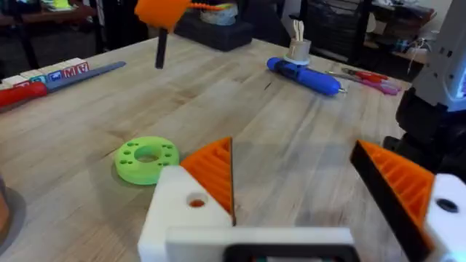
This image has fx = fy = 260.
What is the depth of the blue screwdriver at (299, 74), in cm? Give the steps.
Actual size ≈ 22.0 cm
Edges: (267, 62), (346, 92)
Size in pixels = √((346 − 267)² + (92 − 62)²) = 85 px
Depth = focal length × actual size / size in pixels = 260 × 22.0 / 85 = 67.3 cm
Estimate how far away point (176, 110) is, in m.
0.521
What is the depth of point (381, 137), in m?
0.539
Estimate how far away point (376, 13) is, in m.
1.682
